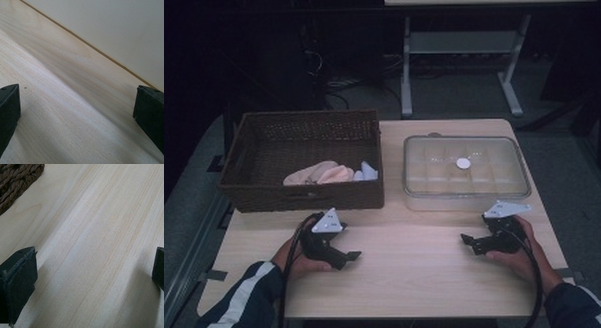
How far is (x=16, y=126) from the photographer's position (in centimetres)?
9.4

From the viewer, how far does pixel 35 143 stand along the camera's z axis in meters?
0.090

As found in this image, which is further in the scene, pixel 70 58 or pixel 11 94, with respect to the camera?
pixel 70 58

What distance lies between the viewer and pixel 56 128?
9.6cm

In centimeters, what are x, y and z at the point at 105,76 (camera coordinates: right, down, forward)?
(1.8, -0.4, 12.0)

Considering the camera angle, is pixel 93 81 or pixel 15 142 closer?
pixel 15 142

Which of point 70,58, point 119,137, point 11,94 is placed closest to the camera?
point 11,94

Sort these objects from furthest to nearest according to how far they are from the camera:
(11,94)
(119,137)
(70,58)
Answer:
(70,58), (119,137), (11,94)

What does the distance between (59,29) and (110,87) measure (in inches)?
2.96

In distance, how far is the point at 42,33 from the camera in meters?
0.139

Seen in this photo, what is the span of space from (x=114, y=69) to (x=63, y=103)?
1.98 inches

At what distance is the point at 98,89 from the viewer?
11.4cm

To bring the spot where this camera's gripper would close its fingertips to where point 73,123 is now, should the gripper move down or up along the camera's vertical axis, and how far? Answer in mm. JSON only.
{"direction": "down", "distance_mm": 21}

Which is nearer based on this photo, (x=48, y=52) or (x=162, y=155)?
(x=162, y=155)

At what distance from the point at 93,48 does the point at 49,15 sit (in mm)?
59

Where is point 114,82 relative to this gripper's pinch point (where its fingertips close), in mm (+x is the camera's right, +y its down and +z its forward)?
(30, -6, 6)

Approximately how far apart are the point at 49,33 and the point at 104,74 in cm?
6.6

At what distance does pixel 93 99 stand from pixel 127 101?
2.4 cm

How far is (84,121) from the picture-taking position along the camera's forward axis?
10.0 centimetres

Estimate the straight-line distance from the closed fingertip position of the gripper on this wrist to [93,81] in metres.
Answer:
0.017

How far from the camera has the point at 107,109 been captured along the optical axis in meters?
0.106

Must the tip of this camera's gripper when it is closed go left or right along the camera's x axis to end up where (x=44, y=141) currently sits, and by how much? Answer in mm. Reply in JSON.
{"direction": "left", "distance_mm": 18}

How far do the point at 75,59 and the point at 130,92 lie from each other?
5.0 cm

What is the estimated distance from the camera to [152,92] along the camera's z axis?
3.10 inches

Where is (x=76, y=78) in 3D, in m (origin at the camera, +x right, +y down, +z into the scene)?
(-0.004, -0.002, 0.117)

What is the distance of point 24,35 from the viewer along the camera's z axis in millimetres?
135

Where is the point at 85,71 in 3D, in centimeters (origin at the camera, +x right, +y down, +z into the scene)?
(0.2, -0.9, 12.1)
